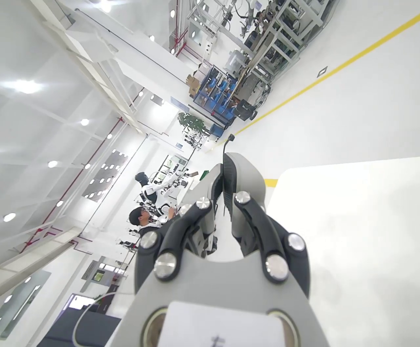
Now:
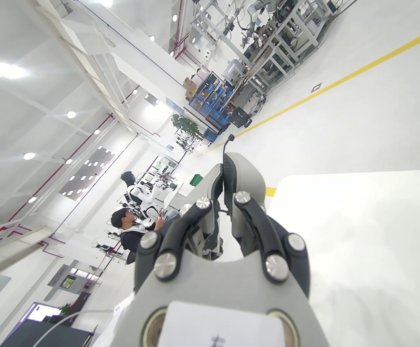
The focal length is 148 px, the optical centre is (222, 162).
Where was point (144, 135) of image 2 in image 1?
[154, 136]
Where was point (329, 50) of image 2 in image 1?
[335, 29]
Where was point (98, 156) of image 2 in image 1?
[113, 160]
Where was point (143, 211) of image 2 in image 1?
[158, 209]
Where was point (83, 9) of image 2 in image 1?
[85, 18]
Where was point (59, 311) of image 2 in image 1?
[93, 300]
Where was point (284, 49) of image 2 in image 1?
[287, 33]
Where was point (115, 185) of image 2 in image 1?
[131, 186]
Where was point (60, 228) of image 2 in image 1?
[86, 228]
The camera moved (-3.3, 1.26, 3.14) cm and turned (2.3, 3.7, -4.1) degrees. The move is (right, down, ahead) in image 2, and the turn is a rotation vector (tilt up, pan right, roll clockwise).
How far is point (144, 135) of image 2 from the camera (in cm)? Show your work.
Same point in image 1: (154, 136)
Lens distortion: small
With the camera's turn undone = (154, 136) rotated by (-2.3, -3.7, 4.1) degrees = (144, 136)
Shift in y = 136 − 135 = 1 px, too small to triangulate
Depth by eye ≈ 662.5 cm
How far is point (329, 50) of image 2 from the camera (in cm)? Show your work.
Same point in image 1: (335, 29)
Lens distortion: small
With the camera's turn undone = (335, 29) rotated by (-2.3, -3.7, 4.1) degrees = (325, 52)
Shift in x = 325 − 329 = -4 px, too small to triangulate
Depth by eye ≈ 245.6 cm
